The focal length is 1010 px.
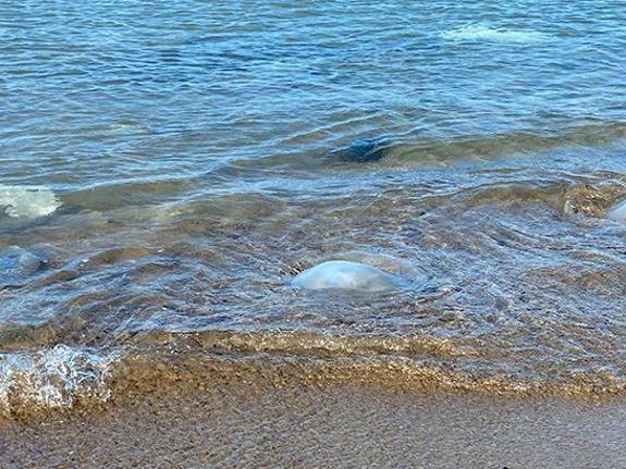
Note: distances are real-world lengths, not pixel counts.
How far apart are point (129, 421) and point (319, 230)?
3372 millimetres

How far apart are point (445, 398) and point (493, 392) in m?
0.29

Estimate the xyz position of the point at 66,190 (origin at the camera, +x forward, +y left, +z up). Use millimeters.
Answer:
(9496, 2317, 410)

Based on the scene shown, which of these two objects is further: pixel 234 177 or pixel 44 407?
pixel 234 177

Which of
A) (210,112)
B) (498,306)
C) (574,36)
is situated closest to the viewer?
(498,306)

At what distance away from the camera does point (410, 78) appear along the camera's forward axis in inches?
545

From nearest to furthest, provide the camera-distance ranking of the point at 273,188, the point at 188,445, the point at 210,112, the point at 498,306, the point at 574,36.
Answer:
the point at 188,445, the point at 498,306, the point at 273,188, the point at 210,112, the point at 574,36

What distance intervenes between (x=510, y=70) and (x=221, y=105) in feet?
14.5

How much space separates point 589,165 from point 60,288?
5.59m

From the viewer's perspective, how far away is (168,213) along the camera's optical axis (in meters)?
8.88

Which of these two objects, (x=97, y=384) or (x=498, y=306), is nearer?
(x=97, y=384)

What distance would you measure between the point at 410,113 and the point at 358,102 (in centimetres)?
81

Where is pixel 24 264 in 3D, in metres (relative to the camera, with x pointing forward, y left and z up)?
(7.71, 2.21, -0.23)

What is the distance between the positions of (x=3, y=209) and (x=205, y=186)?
6.07ft

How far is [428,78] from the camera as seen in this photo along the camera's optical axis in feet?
45.4

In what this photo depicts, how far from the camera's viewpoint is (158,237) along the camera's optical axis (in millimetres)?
8260

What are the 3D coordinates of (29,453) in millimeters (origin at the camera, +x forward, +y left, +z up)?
(5096, 1430, -1106)

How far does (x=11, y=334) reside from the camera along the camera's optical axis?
642 cm

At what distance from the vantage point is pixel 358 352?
6.18 meters

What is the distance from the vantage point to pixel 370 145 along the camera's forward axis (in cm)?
1085

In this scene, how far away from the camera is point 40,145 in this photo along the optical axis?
1072cm

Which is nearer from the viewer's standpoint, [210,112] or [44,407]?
[44,407]

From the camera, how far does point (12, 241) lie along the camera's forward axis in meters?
8.33
